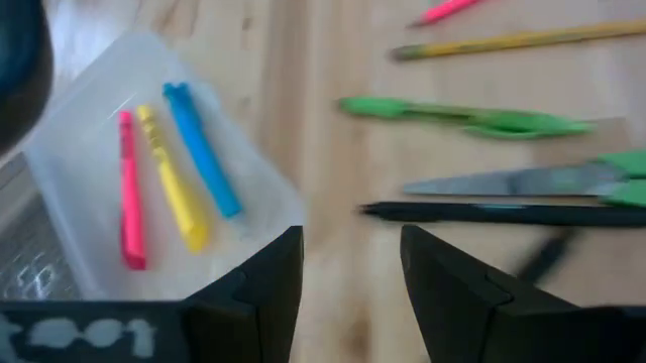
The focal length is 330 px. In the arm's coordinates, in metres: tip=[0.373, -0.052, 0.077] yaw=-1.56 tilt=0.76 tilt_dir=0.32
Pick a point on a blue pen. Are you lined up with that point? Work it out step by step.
Blue pen: at (202, 146)
Spot straight below the gripper: (384, 269)
Error right in the image ~ -0.118 m
Error up in the image ~ 0.084 m
Image right, in the arm's axes = (cos(yaw), sin(yaw)) = (cos(-1.56), sin(-1.56)) = (0.011, -1.000)
Image up, in the arm's axes = (-sin(yaw), cos(yaw)) = (1.000, 0.011)
Move = error right * image right + error up * image up = -0.118 * (0.011, -1.000) + 0.084 * (1.000, 0.011) = (0.083, 0.119) m
Goal = tip + move = (0.373, -0.052) + (0.083, 0.119) = (0.456, 0.067) m
Distance to move = sqrt(0.083**2 + 0.119**2) = 0.145 m
Lined up (within 0.02 m)? 0.145 >= 0.02, so no
